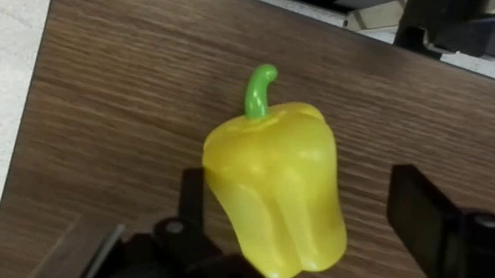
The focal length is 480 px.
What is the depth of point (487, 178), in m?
0.196
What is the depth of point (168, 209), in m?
0.194
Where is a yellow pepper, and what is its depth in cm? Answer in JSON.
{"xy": [270, 150], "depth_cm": 15.3}
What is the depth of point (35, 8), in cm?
82.8
